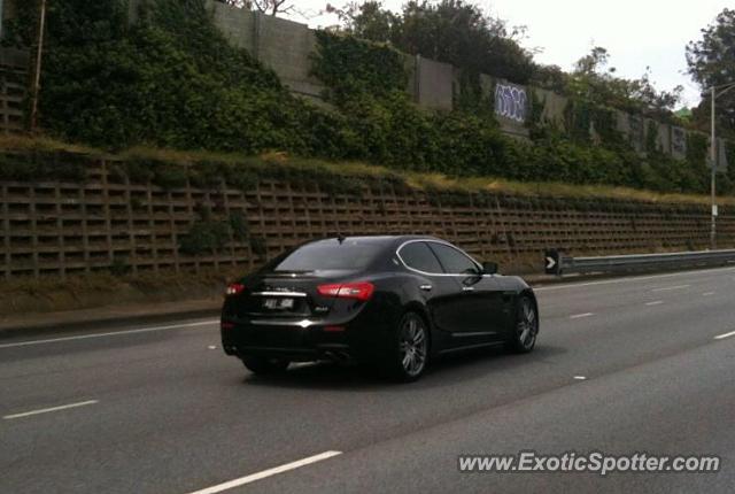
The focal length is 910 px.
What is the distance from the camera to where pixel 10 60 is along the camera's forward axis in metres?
20.7

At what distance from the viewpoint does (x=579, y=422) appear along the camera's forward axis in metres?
7.64

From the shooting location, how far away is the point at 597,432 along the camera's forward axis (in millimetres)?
7262

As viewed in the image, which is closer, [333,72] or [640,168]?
[333,72]

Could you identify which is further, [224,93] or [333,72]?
[333,72]

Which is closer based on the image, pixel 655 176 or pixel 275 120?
pixel 275 120

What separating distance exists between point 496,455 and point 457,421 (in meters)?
1.15

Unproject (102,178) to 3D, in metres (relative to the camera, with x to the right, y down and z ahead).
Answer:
(-5.52, -1.42, 18.89)

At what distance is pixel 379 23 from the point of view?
1924 inches

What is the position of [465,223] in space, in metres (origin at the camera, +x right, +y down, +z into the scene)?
(3.39, -0.81, 31.27)

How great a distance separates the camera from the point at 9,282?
53.2 feet

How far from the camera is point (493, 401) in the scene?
852cm

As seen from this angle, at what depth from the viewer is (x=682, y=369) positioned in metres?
10.5

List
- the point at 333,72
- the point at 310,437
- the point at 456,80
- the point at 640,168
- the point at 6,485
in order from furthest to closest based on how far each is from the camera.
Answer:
the point at 640,168
the point at 456,80
the point at 333,72
the point at 310,437
the point at 6,485

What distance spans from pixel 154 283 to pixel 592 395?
1197 cm

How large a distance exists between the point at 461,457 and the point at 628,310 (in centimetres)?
1238

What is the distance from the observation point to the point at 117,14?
22.7m

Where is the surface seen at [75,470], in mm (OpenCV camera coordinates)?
(-1966, 1502, 6098)

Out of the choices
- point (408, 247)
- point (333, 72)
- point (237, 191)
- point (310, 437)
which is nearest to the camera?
point (310, 437)

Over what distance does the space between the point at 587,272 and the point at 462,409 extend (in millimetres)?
23610

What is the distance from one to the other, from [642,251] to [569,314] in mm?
25939

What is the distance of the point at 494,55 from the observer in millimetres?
47594

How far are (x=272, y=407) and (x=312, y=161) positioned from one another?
19248 millimetres
